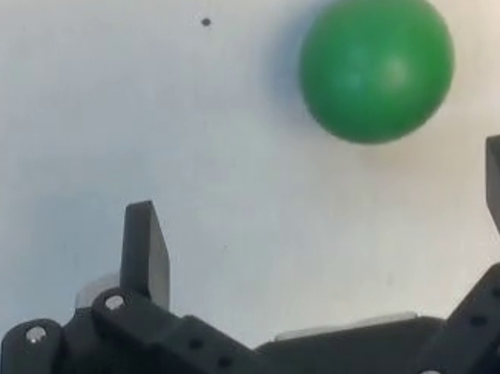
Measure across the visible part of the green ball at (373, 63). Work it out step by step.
Actual size ≈ 4.2 cm
Endpoints: (301, 63), (453, 63)
Apparent size = 453 - 301 = 152 px
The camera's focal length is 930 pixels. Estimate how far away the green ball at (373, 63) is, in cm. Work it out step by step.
Distance from the camera = focal length × actual size / apparent size = 930 × 4.2 / 152 = 25.7 cm
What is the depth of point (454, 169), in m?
0.32
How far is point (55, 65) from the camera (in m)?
0.30
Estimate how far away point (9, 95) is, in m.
0.31
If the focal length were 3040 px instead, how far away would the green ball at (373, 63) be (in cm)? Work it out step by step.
Distance from the camera = focal length × actual size / apparent size = 3040 × 4.2 / 152 = 84.0 cm
